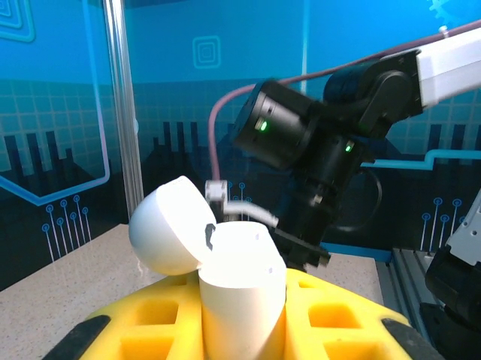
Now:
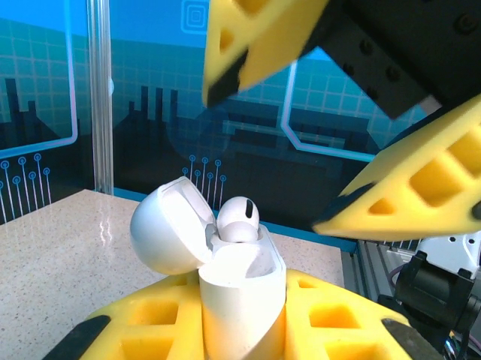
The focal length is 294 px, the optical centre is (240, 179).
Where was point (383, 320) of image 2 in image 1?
on the gripper
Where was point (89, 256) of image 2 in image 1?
[128, 286]
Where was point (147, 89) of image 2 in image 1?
[169, 124]
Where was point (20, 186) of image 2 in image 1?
[63, 226]
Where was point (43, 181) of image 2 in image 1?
[83, 220]
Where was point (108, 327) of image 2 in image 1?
on the gripper
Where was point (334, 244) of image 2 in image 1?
[368, 255]
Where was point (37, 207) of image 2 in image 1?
[79, 244]
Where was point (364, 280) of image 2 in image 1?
[404, 290]
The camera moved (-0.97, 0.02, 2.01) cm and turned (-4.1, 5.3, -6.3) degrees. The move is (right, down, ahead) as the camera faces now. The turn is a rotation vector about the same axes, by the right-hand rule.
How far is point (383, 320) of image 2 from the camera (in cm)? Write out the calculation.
In image 1: it moves with the camera, so can't triangulate
Estimated depth: about 6.5 cm
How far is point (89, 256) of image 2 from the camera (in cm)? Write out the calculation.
In image 1: (128, 286)
Lens distortion: small
Without the rotation = (128, 286) rotated by (4.1, -5.3, 6.3) degrees = (88, 252)
Parallax in y = 252 - 256 = -4 px, too small to triangulate
Estimated depth: about 54.3 cm
